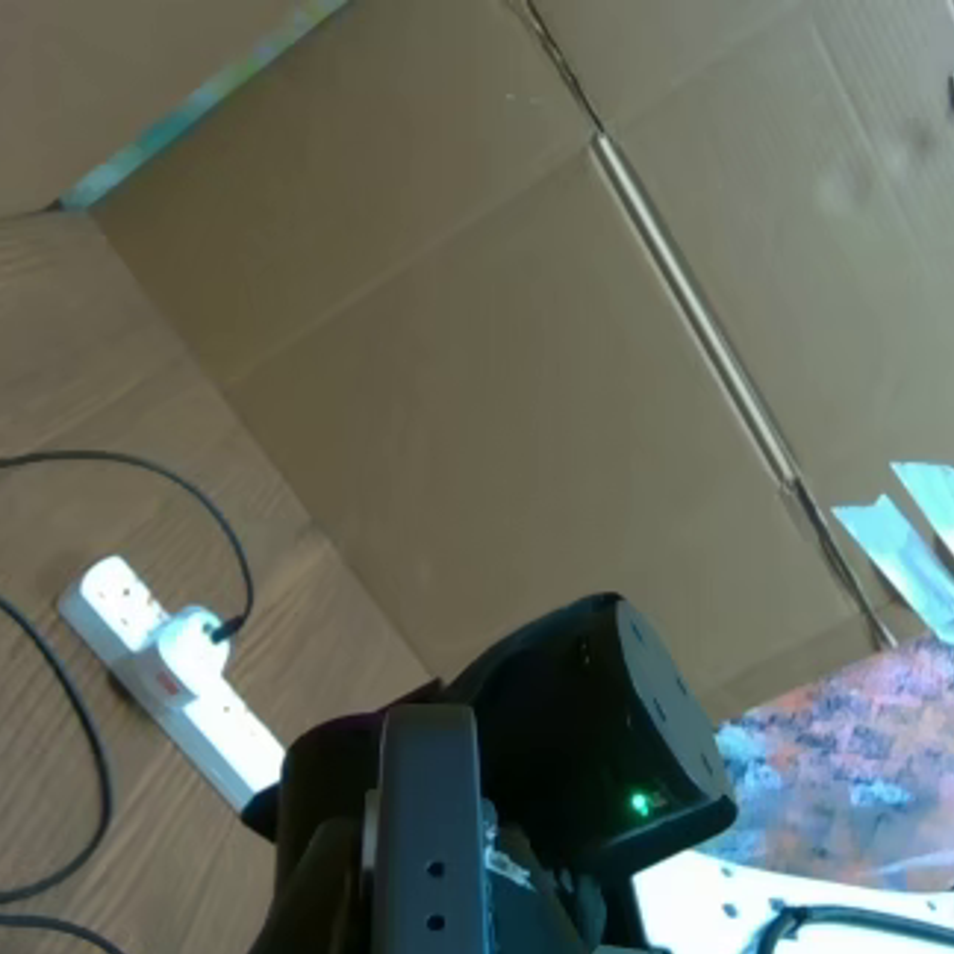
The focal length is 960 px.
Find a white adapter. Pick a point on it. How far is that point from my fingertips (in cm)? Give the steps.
Where the fingertips would meet: pixel (428, 870), depth ≈ 9.5 cm
White adapter: pixel (157, 649), depth ≈ 60.8 cm
Forward = object depth - fingertip depth = 60.8 - 9.5 = 51.3 cm
Right of the fingertips ≈ -17.7 cm
Down from the fingertips ≈ 4.1 cm
Straight-line distance = sqrt(forward^2 + right^2 + down^2) = sqrt(51.3^2 + (-17.7)^2 + 4.1^2) = 54.4 cm
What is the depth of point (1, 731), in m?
0.53
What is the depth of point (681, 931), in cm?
30.5
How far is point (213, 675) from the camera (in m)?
0.63
